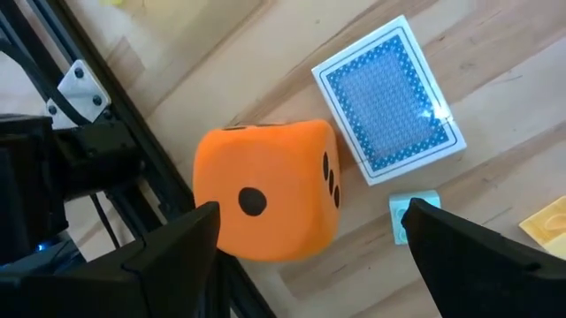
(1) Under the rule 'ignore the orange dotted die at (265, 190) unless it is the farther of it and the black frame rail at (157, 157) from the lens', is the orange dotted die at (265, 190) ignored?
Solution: yes
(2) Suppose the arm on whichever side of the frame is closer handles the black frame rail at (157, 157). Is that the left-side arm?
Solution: yes
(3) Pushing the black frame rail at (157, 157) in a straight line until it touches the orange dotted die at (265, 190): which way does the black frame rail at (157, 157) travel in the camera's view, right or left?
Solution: right
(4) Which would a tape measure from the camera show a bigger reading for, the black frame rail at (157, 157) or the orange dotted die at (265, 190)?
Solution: the black frame rail
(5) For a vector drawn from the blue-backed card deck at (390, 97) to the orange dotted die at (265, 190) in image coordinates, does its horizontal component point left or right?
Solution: left
